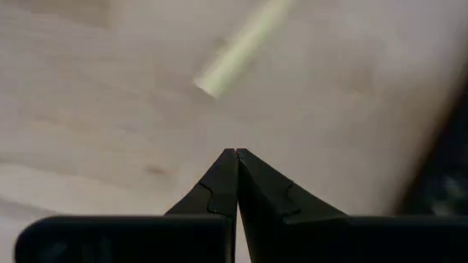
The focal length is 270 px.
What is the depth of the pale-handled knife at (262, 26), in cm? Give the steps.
Real size ≈ 2.4 cm
Edge pixels: (248, 15), (271, 34)
Size in pixels = √((271 − 248)² + (34 − 15)²) = 30 px
Distance from the camera = focal length × real size ÷ size in pixels = 270 × 2.4 ÷ 30 = 21.6 cm
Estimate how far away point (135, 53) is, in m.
0.233
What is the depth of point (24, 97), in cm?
25.2
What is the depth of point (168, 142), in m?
0.253
